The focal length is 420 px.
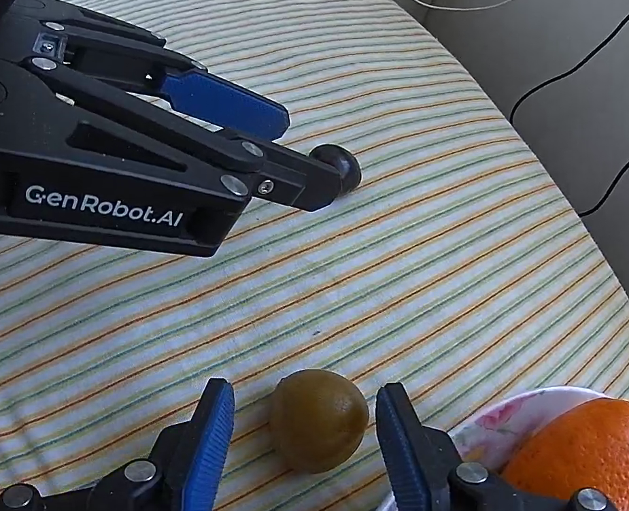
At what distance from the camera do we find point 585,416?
10.1cm

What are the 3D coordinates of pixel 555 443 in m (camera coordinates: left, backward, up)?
(-0.072, -0.100, -0.054)

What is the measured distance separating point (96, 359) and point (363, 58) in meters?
0.23

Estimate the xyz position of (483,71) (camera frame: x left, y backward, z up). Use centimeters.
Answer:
(-18.5, -40.3, 20.4)

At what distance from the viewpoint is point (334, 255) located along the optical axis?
0.17 metres

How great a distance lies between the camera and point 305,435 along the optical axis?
0.12 metres

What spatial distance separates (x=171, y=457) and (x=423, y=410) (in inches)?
4.04

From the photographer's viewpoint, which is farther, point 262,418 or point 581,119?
point 581,119

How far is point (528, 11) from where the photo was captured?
32.3 cm

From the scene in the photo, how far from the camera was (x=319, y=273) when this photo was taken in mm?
168

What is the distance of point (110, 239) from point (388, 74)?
0.22 metres

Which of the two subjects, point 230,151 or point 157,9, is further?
point 157,9

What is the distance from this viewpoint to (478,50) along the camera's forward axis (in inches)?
15.67

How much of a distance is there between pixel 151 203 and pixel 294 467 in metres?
0.10

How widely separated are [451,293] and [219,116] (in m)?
0.12

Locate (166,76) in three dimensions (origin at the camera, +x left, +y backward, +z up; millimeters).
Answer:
(53, -137, 67)

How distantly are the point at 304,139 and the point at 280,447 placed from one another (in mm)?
142

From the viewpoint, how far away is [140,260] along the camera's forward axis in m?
0.15

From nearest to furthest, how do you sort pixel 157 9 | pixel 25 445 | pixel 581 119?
1. pixel 25 445
2. pixel 157 9
3. pixel 581 119

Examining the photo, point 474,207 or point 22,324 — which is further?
point 474,207

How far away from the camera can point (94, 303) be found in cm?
14.1

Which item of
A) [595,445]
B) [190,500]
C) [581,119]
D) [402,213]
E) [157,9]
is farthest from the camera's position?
[581,119]

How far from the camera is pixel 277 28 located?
0.25 metres
